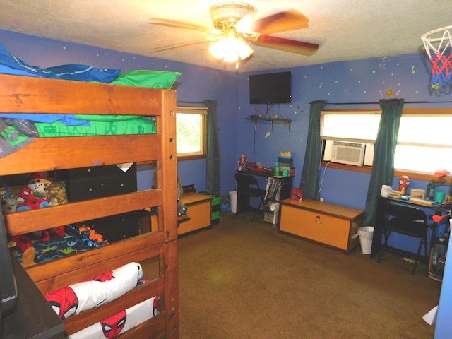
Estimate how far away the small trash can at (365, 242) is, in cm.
377.5
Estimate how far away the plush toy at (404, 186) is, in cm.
360.5
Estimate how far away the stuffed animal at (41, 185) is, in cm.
299.2
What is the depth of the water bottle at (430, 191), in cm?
344.3
